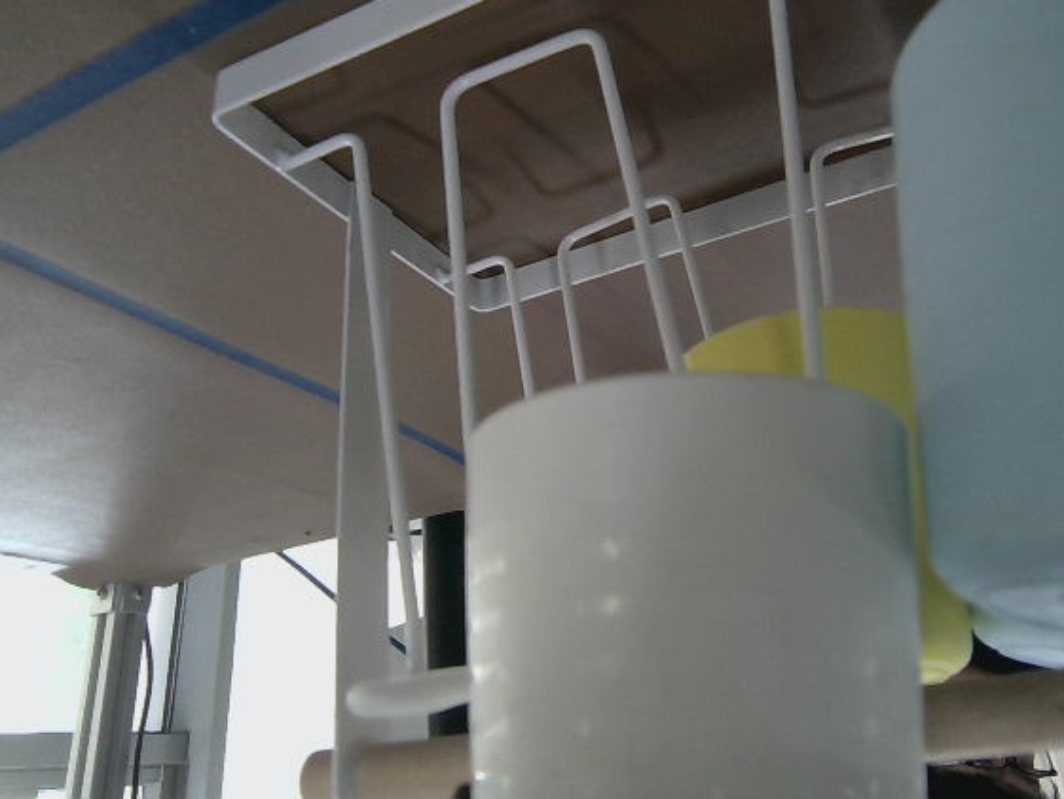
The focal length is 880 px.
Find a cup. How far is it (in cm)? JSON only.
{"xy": [693, 547], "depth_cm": 9.7}
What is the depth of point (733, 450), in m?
0.100
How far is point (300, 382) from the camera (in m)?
0.410
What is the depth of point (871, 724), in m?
0.100
